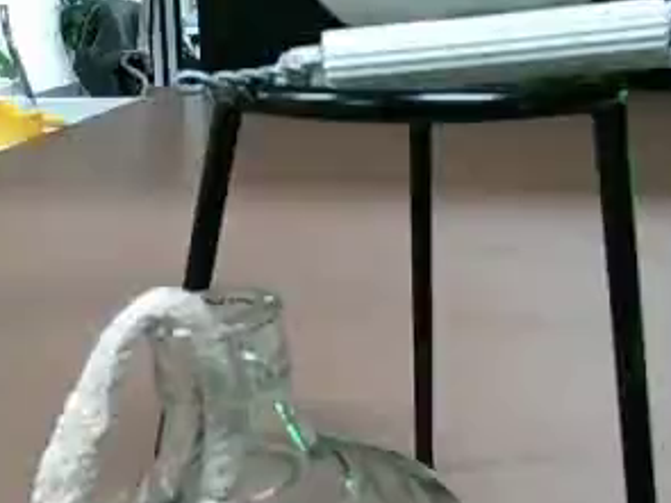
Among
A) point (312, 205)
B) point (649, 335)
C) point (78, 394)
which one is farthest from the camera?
point (312, 205)

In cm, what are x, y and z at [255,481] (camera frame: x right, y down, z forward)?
(-1.3, 3.7, 13.8)

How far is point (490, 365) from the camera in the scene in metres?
0.360

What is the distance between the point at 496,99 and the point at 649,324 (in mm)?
291

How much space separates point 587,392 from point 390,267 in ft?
0.568

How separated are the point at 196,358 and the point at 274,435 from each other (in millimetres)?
18

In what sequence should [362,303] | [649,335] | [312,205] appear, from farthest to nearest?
1. [312,205]
2. [362,303]
3. [649,335]

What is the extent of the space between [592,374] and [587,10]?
23.0cm

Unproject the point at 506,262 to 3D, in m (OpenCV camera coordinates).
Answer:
(0.094, 0.007, 0.501)

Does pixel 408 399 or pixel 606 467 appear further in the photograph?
pixel 408 399

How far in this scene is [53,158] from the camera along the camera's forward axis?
2.730ft

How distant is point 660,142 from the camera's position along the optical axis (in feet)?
2.934

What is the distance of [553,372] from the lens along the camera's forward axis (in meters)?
0.355

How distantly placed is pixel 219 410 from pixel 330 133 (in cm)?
83.5

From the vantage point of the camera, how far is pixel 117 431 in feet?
0.982

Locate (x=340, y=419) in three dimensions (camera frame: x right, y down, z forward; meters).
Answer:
(0.001, 0.060, 0.311)

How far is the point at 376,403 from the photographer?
0.324 m

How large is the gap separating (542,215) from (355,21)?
0.469m

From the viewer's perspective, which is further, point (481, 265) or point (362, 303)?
point (481, 265)

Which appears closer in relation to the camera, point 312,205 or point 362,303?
point 362,303

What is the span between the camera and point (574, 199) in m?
0.653

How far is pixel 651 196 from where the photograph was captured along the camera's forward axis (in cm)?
66.0

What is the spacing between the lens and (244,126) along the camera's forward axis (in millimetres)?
1021
